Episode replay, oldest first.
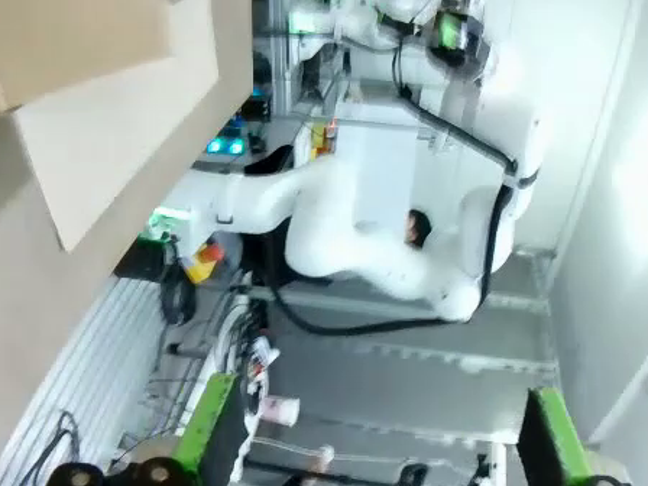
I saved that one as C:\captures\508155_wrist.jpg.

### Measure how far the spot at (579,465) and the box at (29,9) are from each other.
0.36 m

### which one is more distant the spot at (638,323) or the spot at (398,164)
The spot at (638,323)

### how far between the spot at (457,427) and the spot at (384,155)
1.77 m

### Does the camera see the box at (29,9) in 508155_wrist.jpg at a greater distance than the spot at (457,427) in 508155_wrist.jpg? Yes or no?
No

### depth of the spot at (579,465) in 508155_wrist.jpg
0.10 m

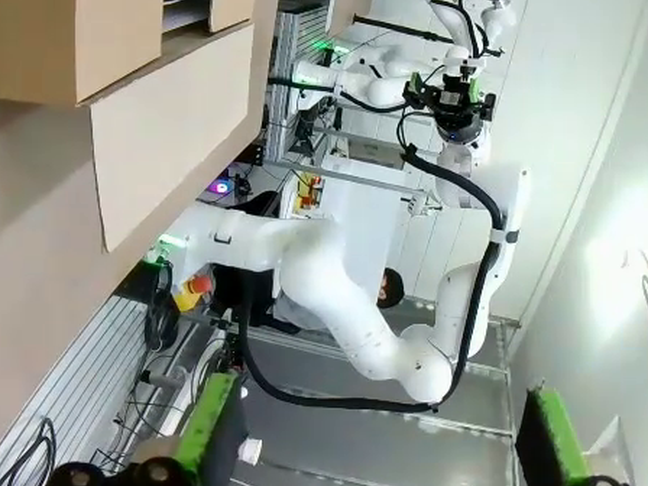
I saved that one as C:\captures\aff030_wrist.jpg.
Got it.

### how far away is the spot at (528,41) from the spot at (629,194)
1.17 m

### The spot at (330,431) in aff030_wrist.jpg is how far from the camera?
3.17 m

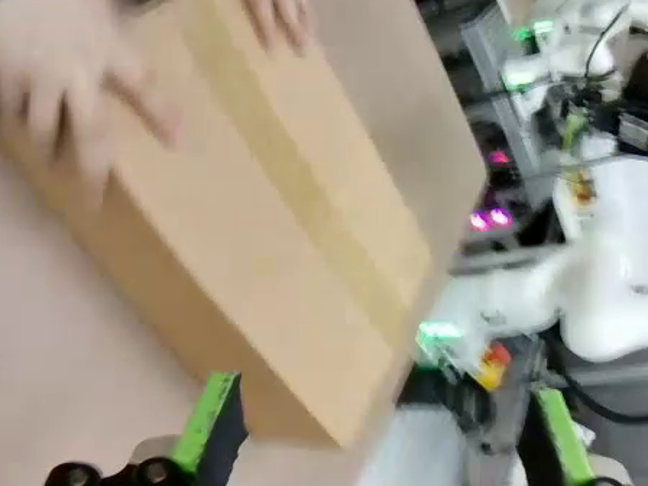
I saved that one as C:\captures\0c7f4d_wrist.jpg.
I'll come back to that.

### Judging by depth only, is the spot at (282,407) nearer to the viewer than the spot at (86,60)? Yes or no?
No

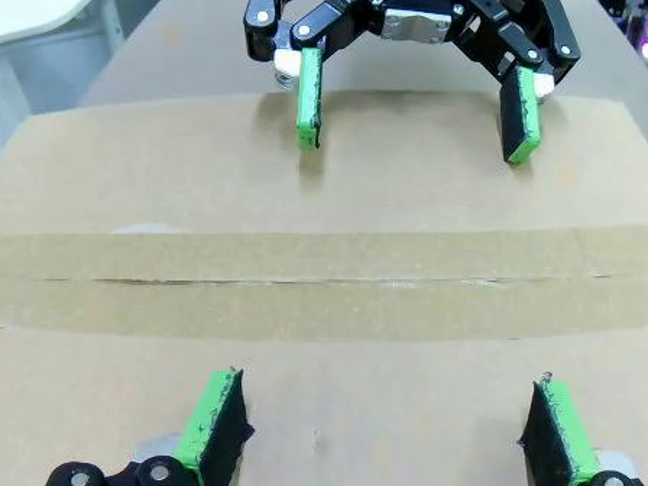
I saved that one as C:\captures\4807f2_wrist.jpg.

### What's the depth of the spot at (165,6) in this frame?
0.63 m

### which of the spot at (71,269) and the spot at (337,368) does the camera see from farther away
The spot at (71,269)

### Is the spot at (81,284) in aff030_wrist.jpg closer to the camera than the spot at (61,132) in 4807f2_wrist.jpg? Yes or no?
No

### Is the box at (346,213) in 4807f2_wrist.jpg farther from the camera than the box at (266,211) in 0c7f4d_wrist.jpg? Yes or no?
No

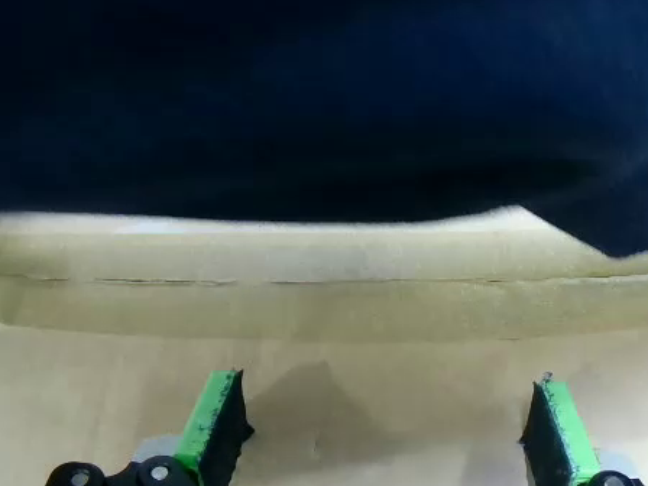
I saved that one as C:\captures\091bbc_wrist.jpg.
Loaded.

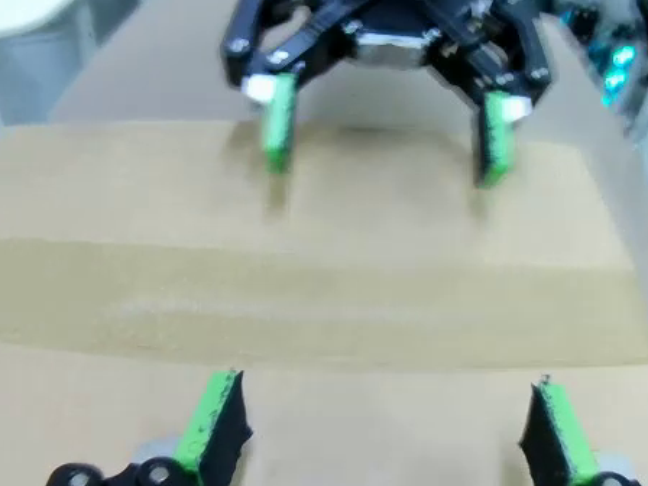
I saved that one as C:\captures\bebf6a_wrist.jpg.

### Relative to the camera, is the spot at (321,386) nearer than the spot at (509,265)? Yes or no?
Yes

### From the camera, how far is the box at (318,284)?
0.20 m

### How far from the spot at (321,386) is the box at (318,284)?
0.04 m

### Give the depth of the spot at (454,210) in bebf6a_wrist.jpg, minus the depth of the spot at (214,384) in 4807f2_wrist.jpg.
0.11 m

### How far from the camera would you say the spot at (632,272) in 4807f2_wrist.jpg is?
0.17 m

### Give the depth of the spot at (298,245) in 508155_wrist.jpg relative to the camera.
0.92 m

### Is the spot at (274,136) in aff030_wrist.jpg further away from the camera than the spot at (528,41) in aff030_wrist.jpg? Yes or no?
No

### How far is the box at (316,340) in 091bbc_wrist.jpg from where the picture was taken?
0.16 m

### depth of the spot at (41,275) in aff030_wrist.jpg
0.48 m

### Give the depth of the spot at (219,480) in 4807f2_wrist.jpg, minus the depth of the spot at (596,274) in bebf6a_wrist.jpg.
-0.10 m

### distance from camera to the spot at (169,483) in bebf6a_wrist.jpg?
0.09 m

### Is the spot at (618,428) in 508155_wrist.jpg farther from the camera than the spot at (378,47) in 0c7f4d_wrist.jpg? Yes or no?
Yes

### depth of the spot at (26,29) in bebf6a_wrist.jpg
0.70 m

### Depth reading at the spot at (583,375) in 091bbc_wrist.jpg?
0.14 m

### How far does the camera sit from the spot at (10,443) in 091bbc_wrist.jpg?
0.15 m

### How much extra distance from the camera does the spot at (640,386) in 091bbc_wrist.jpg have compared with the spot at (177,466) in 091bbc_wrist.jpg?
0.04 m

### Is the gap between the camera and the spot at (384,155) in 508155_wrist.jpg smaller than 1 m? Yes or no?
No

